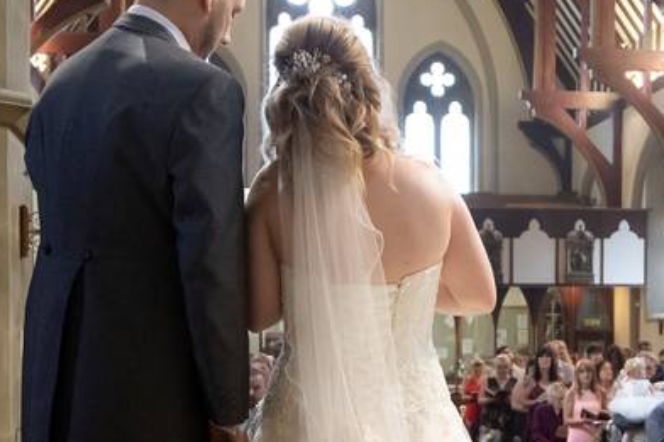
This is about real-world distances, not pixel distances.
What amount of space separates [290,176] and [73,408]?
55 cm

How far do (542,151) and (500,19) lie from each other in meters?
2.18

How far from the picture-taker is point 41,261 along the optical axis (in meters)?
2.53

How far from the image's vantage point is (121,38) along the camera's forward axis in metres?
2.53

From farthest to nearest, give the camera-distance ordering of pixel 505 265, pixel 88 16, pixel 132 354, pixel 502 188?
1. pixel 502 188
2. pixel 505 265
3. pixel 88 16
4. pixel 132 354

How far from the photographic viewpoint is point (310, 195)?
7.90 ft

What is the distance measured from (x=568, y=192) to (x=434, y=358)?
65.1 ft

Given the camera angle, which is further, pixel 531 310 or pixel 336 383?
pixel 531 310

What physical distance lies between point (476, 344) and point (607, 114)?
404 centimetres

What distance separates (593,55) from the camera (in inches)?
592

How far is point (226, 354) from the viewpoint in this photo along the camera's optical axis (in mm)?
2325

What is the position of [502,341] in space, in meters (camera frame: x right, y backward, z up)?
(2.68, -21.89, -1.90)

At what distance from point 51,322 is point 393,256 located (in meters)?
0.61

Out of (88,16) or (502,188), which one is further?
(502,188)

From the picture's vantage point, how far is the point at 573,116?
68.1ft

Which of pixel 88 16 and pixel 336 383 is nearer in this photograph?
pixel 336 383

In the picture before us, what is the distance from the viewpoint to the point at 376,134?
249cm

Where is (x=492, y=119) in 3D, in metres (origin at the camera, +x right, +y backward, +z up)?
(2.54, -22.24, 1.60)

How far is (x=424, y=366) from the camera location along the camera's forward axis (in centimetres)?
254

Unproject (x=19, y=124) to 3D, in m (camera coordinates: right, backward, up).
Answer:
(-0.97, -4.39, 0.30)

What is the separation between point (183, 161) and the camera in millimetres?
2352

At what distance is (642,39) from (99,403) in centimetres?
1670

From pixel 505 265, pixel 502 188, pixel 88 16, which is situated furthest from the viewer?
pixel 502 188
